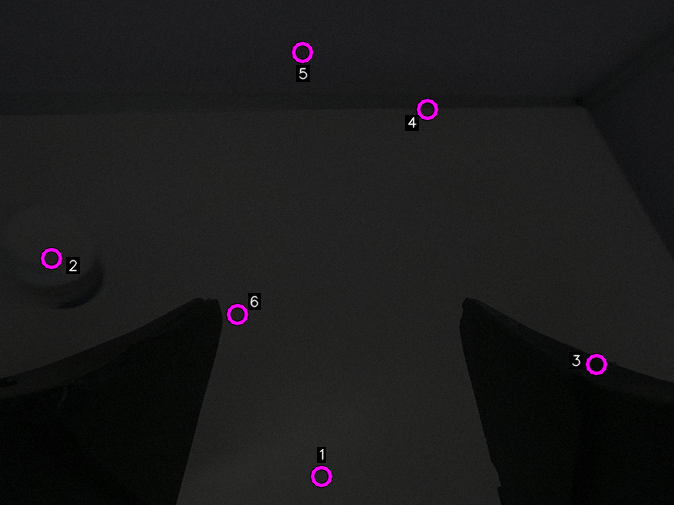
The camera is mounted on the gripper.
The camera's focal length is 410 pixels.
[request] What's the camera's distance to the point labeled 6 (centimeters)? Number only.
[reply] 36.0
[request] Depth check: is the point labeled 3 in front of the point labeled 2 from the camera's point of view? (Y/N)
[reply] Y.
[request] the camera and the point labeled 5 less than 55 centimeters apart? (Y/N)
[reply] Y.
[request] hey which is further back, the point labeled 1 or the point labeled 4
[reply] point labeled 4
